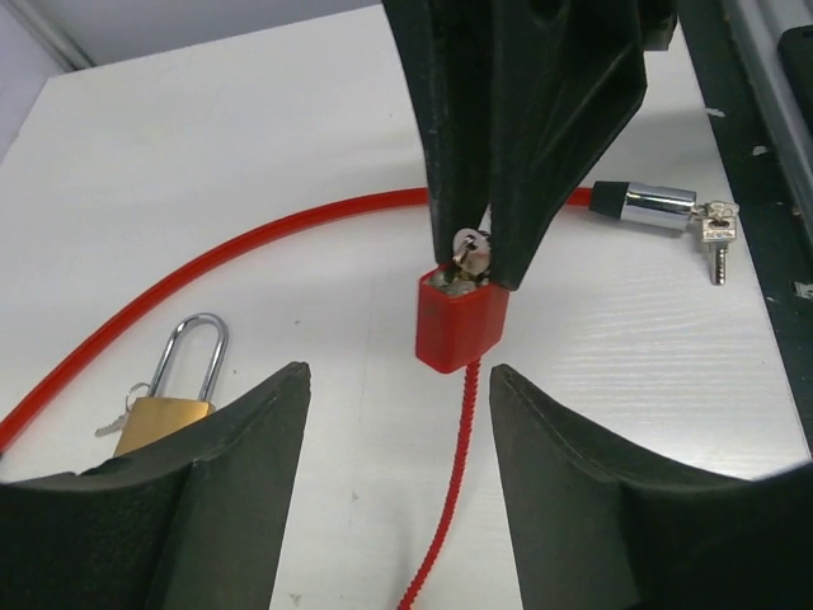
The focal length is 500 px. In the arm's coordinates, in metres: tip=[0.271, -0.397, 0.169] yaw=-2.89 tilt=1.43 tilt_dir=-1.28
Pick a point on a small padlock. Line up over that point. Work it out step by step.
Small padlock: pixel (156, 416)
Spot straight below the gripper: (466, 482)
Error right in the image: about -0.201 m
Error up in the image: about 0.050 m
Image right, in the arm's axes = (cos(yaw), sin(yaw)) = (cos(-2.89), sin(-2.89)) = (-0.969, -0.249)
Image up, in the arm's axes = (-sin(yaw), cos(yaw)) = (0.249, -0.969)
Move = error right * image right + error up * image up = -0.201 * (-0.969, -0.249) + 0.050 * (0.249, -0.969) = (0.207, 0.002) m
Target = tip + move = (0.271, -0.397) + (0.207, 0.002) = (0.478, -0.395) m
Distance to move = sqrt(0.207^2 + 0.002^2) = 0.207 m
Lined up already (within 0.02 m)? 0.207 >= 0.02, so no
